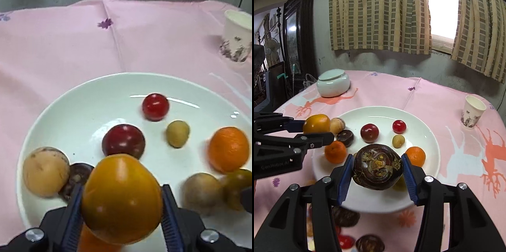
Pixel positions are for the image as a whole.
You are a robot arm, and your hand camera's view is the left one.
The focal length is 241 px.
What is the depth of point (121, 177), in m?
0.099
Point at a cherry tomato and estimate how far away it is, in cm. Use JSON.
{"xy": [155, 106], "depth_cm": 26.5}
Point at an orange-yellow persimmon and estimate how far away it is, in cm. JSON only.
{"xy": [121, 198], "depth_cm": 9.4}
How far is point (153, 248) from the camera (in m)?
0.186
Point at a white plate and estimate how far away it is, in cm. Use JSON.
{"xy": [58, 111], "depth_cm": 24.8}
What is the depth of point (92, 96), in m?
0.272
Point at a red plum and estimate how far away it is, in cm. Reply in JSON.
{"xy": [123, 140], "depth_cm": 21.6}
